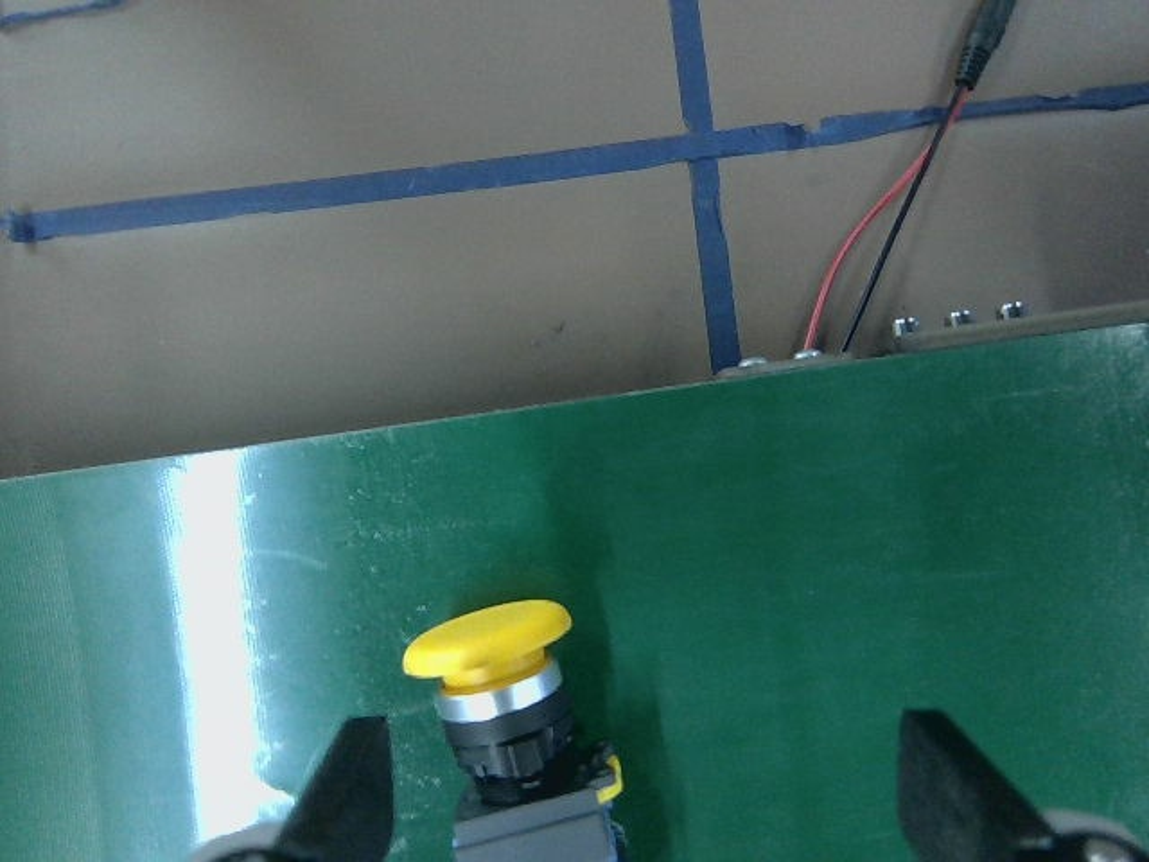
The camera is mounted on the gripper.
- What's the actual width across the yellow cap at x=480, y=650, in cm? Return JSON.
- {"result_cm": 2.0}
